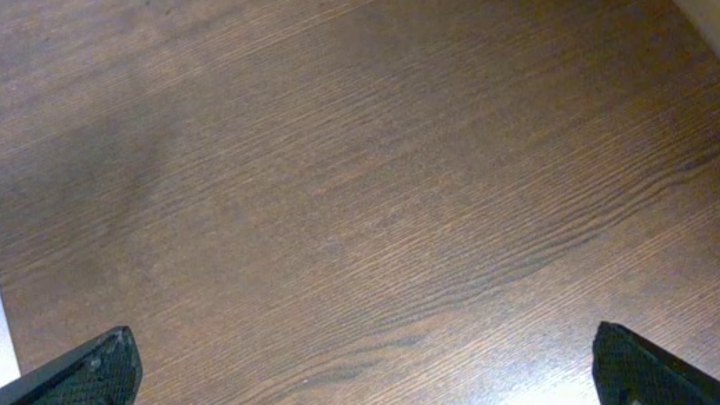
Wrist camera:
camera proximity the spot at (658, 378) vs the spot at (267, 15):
the spot at (658, 378)
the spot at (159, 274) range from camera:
336 mm
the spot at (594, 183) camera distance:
378 mm
